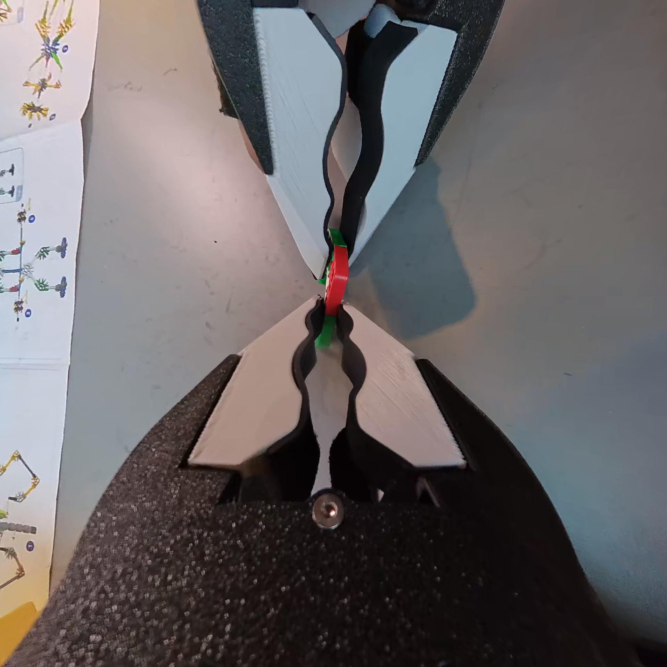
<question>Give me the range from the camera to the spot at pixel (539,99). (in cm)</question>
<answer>Depth: 15.1 centimeters.</answer>
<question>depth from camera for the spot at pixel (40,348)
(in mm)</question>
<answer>213 millimeters, roughly.</answer>
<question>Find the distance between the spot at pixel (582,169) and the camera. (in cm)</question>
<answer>About 14.3 centimeters.</answer>
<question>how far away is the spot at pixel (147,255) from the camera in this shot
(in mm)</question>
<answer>Its depth is about 200 millimeters.</answer>
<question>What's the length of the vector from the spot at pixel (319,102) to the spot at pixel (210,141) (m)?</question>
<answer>Just about 0.146 meters.</answer>
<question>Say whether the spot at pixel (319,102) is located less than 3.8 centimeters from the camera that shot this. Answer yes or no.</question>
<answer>no</answer>
